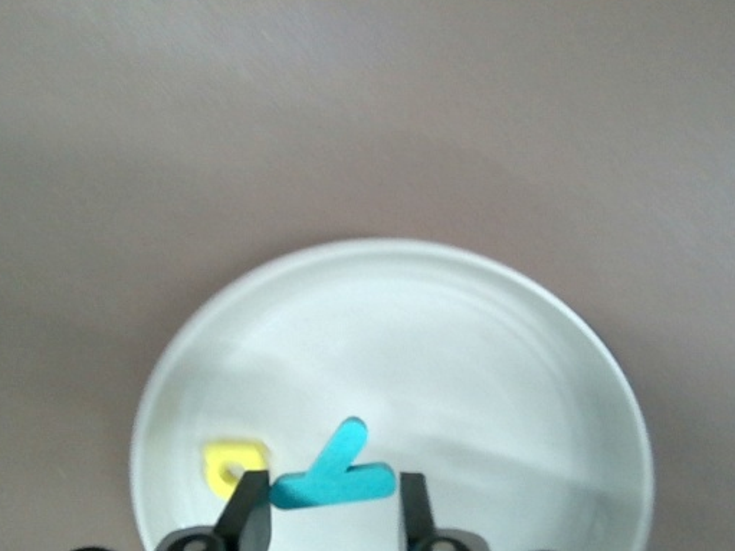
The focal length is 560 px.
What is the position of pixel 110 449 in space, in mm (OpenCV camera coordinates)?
(-114, 77, 242)

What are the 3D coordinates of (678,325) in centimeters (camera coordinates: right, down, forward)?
(12.4, 2.0, 21.8)

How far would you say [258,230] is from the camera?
224mm

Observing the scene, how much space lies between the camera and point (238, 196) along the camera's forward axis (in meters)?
0.222

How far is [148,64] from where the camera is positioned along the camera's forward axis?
217mm

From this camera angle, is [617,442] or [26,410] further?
[26,410]

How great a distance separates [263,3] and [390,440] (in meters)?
0.176

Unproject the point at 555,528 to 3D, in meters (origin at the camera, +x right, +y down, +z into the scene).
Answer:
(0.078, 0.104, 0.222)

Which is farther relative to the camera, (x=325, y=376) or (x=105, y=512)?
(x=105, y=512)

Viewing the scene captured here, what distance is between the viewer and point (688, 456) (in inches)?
8.88

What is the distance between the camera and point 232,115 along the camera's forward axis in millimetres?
218

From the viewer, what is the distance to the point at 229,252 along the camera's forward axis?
22.6cm

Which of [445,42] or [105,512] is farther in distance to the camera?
[105,512]

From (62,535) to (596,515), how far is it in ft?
0.773

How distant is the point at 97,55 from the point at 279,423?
161mm

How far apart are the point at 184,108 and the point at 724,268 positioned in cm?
21.9

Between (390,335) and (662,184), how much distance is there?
4.68 inches

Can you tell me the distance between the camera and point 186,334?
20.8 centimetres

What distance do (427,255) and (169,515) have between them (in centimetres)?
15.2

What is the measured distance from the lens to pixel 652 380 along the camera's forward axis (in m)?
0.222

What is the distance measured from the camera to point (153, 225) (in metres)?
0.226
